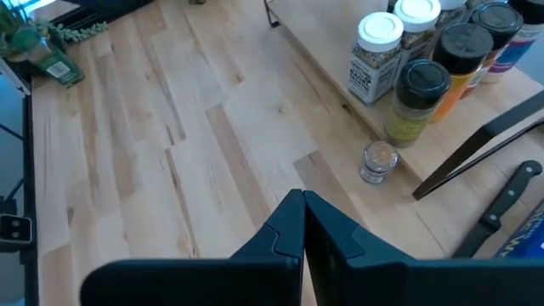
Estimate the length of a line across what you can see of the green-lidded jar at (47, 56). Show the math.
Actual size ≈ 4.7 cm
Edge pixels: (39, 67), (56, 47)
Size in the image = sqrt((56 - 39)^2 + (67 - 47)^2) = 26 px
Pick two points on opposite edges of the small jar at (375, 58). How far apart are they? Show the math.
Actual size ≈ 5.0 cm
Edge pixels: (352, 55), (398, 61)
Size in the image = sqrt((398 - 352)^2 + (61 - 55)^2) = 46 px
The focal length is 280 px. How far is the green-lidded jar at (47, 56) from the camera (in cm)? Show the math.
Depth = focal length * actual size / size in the image = 280 * 4.7 / 26 = 50.6 cm
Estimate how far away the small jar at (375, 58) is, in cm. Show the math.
Depth = focal length * actual size / size in the image = 280 * 5.0 / 46 = 30.4 cm
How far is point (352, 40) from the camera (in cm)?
41.8
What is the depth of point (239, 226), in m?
0.376
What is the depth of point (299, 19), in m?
0.457
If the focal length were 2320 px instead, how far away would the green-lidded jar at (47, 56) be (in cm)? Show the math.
Depth = focal length * actual size / size in the image = 2320 * 4.7 / 26 = 419.4 cm
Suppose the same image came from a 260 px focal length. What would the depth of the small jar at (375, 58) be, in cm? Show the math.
Depth = focal length * actual size / size in the image = 260 * 5.0 / 46 = 28.3 cm
